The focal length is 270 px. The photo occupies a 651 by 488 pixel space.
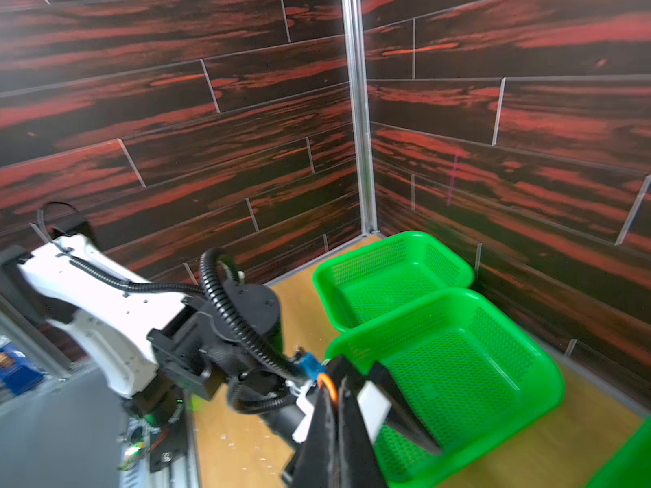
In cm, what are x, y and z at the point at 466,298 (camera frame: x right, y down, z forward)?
(31.2, 11.2, 59.7)

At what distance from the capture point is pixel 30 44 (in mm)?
519

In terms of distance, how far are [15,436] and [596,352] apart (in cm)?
125.6

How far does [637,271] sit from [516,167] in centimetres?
23.7

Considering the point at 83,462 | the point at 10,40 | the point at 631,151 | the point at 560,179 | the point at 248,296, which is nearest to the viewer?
the point at 248,296

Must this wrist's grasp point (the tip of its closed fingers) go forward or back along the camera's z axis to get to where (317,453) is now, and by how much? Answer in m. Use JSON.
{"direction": "back", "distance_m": 0.029}

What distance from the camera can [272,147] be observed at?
2.678ft

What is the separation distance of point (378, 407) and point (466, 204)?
601 millimetres

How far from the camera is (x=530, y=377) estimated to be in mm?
484

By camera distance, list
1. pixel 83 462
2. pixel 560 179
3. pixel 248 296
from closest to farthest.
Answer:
1. pixel 248 296
2. pixel 560 179
3. pixel 83 462

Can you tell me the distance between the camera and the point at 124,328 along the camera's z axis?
31.8 centimetres

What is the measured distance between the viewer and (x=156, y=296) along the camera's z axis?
1.060 feet

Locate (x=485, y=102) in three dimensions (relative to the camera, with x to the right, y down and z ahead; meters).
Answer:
(0.315, -0.260, 0.529)

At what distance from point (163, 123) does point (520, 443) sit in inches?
37.76

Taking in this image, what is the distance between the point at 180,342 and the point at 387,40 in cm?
77.2

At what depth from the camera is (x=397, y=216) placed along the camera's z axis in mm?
939

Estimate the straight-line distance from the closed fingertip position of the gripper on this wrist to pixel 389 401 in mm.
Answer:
122

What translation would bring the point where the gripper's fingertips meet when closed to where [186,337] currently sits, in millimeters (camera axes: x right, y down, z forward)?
(-151, 44, 201)

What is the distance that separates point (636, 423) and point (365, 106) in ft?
2.970

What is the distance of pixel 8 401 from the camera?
0.721 meters

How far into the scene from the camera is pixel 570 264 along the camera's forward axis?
501 mm

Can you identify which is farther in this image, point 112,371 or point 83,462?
point 83,462

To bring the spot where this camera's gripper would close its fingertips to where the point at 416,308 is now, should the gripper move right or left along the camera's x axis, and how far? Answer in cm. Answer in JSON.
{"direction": "right", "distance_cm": 20.1}

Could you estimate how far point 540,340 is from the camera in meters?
0.615

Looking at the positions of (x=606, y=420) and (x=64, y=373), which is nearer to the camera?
(x=606, y=420)

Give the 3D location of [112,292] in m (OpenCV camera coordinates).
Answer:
(-0.249, 0.052, 0.324)

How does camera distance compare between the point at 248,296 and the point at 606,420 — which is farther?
the point at 606,420
